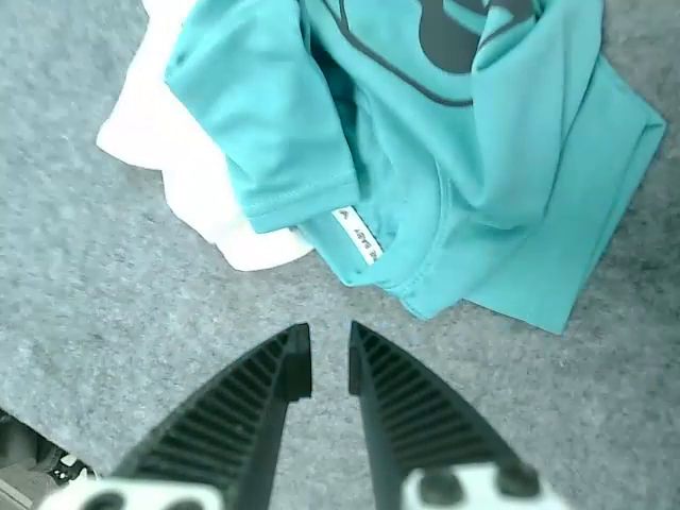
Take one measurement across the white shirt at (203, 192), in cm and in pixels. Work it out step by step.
True span ~ 13.9 cm
Opposite edges: (136, 52), (240, 270)
Span in the image = sqrt((240 - 136)**2 + (270 - 52)**2) = 242 px
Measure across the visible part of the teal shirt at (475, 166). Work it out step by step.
True span ~ 19.6 cm
Opposite edges: (227, 166), (647, 166)
Span in the image = 647 - 227 = 420 px
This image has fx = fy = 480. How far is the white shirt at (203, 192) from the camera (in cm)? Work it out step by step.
Depth = focal length * true span / span in the image = 480 * 13.9 / 242 = 27.6 cm
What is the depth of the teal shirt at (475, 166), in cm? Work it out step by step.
Depth = focal length * true span / span in the image = 480 * 19.6 / 420 = 22.4 cm
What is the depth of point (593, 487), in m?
0.231
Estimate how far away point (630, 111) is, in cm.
21.9
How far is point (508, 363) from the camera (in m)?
0.242
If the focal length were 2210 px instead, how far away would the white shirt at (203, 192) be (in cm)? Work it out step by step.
Depth = focal length * true span / span in the image = 2210 * 13.9 / 242 = 126.9 cm
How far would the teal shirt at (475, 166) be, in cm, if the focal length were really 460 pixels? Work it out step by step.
Depth = focal length * true span / span in the image = 460 * 19.6 / 420 = 21.5 cm
